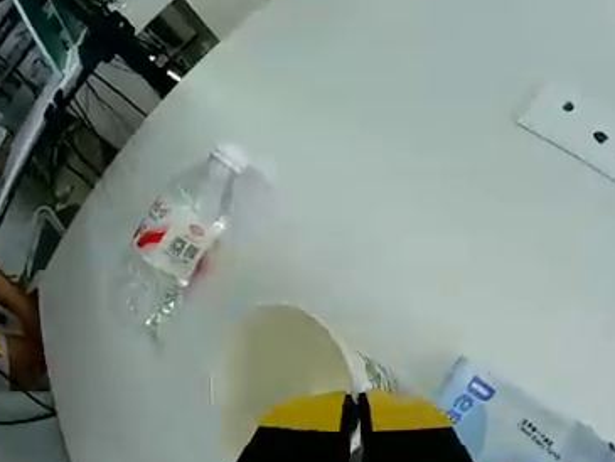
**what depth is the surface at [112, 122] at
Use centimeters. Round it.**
155 cm.

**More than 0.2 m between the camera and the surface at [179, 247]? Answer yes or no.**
yes

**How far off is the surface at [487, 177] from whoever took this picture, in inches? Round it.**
The surface at [487, 177] sits about 8 in away.

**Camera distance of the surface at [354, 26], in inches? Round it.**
Roughly 14 in.

